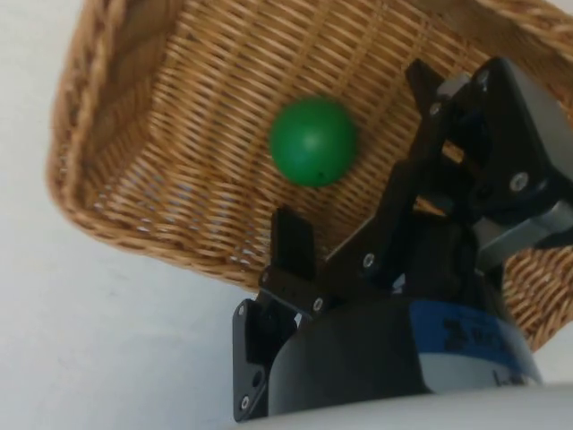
Prompt: Is it the spot at pixel (73, 90) or the spot at pixel (444, 25) that's closer to the camera? Format: JSON
Response: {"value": "spot at pixel (73, 90)"}

Prompt: What's the distance from my viewpoint to the spot at pixel (17, 397)? (Unit: centimeters) Format: JSON
Response: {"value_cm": 42.9}

Prompt: How much farther off is the spot at pixel (23, 349) than the spot at pixel (231, 159)? (Unit: centimeters) Format: JSON
Response: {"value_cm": 9.8}

Prompt: Checking: how far is the spot at pixel (72, 348) from my camera right now? (Unit: centimeters) Format: JSON
Response: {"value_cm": 40.0}

Prompt: What is the distance between the camera and the spot at pixel (143, 157)? (Unit: centimeters) Format: JSON
Response: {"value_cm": 29.0}

Prompt: What's the spatial distance between the spot at pixel (231, 159) and the spot at pixel (17, 397)? (Unit: centimeters) Format: JSON
Response: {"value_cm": 28.0}

Prompt: I want to know how far the spot at pixel (72, 348) is from the spot at pixel (444, 25). (Unit: centimeters) Format: JSON
Response: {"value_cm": 32.7}

